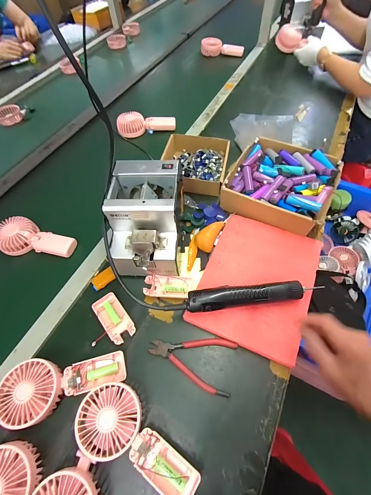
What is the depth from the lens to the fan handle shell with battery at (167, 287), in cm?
46.3
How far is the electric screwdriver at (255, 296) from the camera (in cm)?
41.6
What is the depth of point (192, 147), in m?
0.58
